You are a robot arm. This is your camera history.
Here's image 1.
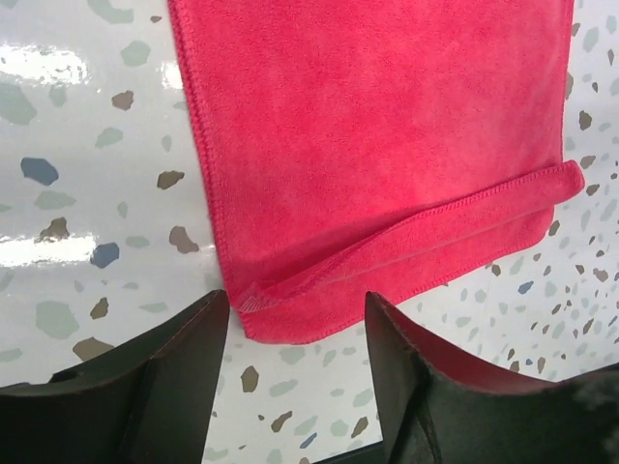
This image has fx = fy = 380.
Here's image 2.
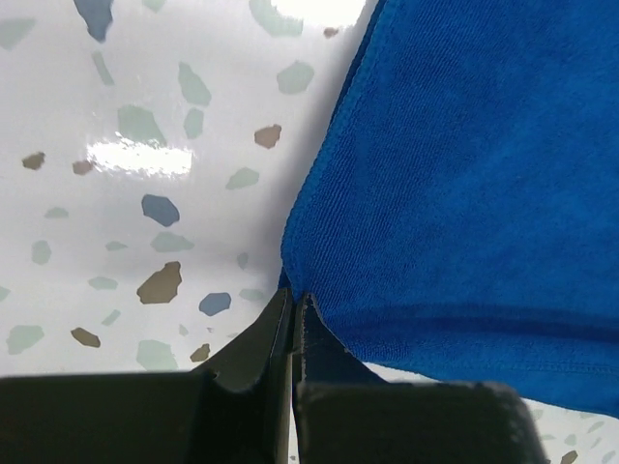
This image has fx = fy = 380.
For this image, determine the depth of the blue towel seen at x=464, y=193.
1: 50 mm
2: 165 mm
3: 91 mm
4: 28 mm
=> 2
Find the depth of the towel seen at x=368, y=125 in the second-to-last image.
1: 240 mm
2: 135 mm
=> 1
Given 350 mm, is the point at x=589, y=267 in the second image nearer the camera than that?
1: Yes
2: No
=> 1
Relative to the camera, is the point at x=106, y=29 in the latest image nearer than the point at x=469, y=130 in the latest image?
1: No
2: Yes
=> 2
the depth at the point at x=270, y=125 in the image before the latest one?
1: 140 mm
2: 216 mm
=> 2
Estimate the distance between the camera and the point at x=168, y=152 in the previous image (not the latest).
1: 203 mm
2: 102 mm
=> 1
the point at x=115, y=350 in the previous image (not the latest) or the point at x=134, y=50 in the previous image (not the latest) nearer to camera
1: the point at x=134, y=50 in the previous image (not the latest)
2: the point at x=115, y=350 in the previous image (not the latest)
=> 2
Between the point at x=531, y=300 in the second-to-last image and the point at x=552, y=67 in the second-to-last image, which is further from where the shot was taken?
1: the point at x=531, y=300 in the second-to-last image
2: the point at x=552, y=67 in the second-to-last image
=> 1
